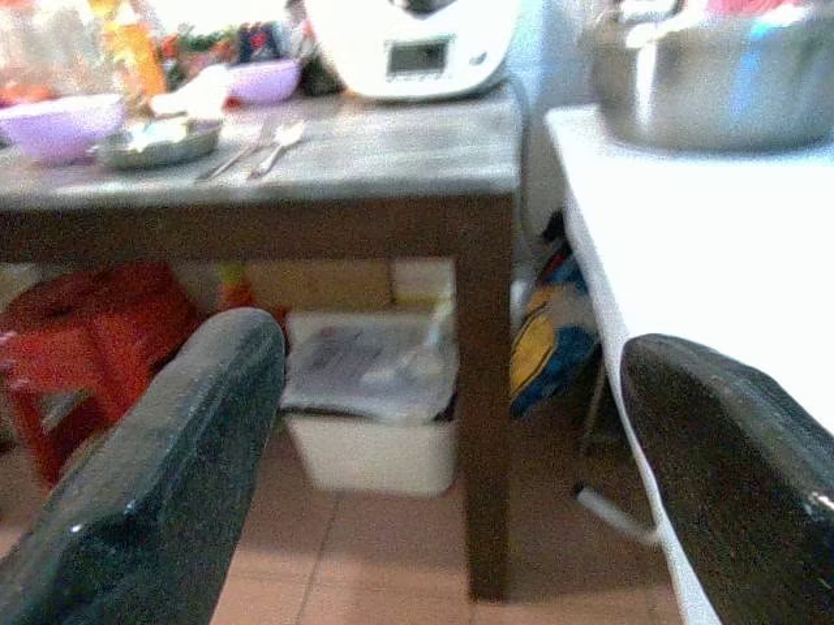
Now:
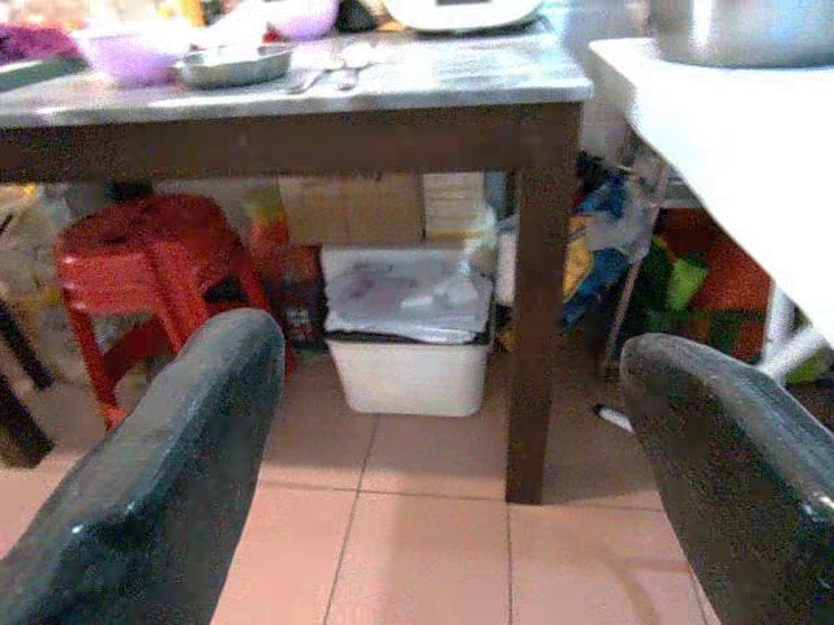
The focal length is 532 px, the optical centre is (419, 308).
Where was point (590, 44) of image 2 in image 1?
[548, 113]
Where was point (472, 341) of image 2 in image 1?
[436, 417]
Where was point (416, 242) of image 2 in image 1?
[385, 305]
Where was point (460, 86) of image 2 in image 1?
[379, 173]
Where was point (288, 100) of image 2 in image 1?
[195, 188]
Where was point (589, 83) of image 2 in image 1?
[517, 171]
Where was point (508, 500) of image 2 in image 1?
[470, 598]
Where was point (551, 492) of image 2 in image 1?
[517, 588]
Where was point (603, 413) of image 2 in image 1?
[582, 496]
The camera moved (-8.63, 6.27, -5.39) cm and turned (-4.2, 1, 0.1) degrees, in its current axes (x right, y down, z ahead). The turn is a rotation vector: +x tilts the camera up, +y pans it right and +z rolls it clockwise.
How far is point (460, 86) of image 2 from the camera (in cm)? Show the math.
Same point in image 1: (379, 173)
Lens distortion: small
Corrected for the turn = (379, 173) rotated by (4.2, -1, -0.1) degrees = (368, 130)
Parallax in x = 368 - 460 = -92 px
Pixels from centre = 368 - 419 = -51 px
Depth = (focal length * move right - pixels from centre * move ahead) / parallax = (532 * (-8.63) - (-51) * (-5.39)) / (-92) = (-4591.16 - 274.89) / (-92) = -4866.05 / (-92) = 52.9 cm
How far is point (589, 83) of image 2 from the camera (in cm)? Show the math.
Same point in image 1: (517, 171)
Lens distortion: small
Corrected for the turn = (517, 171) rotated by (4.2, -1, -0.1) degrees = (509, 129)
Parallax in x = 509 - 589 = -80 px
Pixels from centre = 509 - 419 = 90 px
Depth = (focal length * move right - pixels from centre * move ahead) / parallax = (532 * (-8.63) - 90 * (-5.39)) / (-80) = (-4591.16 - (-485.1)) / (-80) = -4106.06 / (-80) = 51.3 cm
